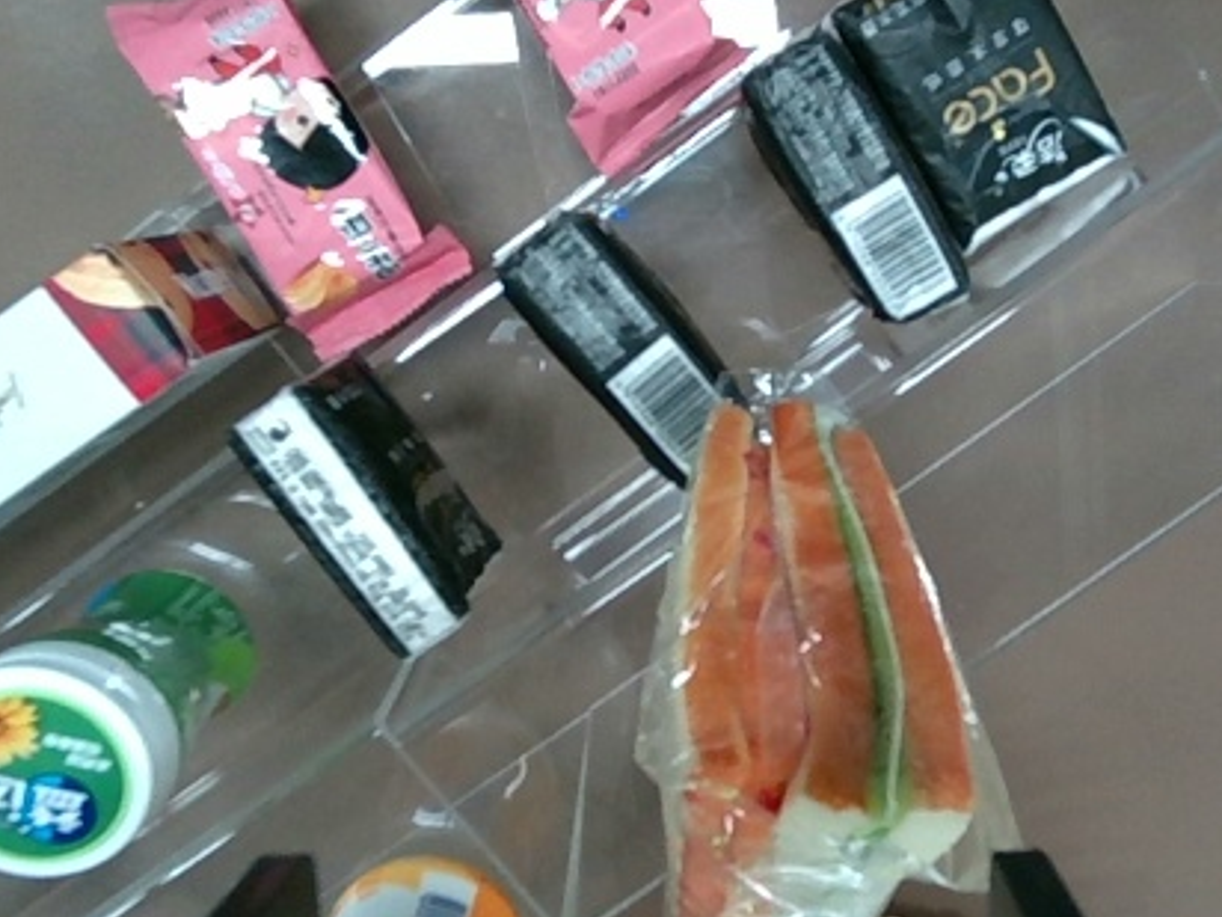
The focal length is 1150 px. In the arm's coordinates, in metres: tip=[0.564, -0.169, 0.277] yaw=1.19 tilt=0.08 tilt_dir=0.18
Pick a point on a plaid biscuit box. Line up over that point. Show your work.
Plaid biscuit box: at (48, 378)
Spot straight below the gripper: (670, 722)
Offset right in the image ~ -0.168 m
Offset up in the image ~ 0.050 m
Image right, in the arm's axes = (cos(yaw), sin(yaw)) = (cos(1.19), sin(1.19)) = (0.372, 0.928)
Image up, in the arm's axes = (-sin(yaw), cos(yaw)) = (-0.928, 0.372)
Move = offset right * image right + offset up * image up = -0.168 * (0.372, 0.928) + 0.050 * (-0.928, 0.372) = (-0.109, -0.137) m
Target = tip + move = (0.564, -0.169) + (-0.109, -0.137) = (0.455, -0.306) m
Length of the move = sqrt((-0.109)**2 + (-0.137)**2) = 0.175 m
Lined up before moving (within 0.02 m)? 0.175 >= 0.02, so no
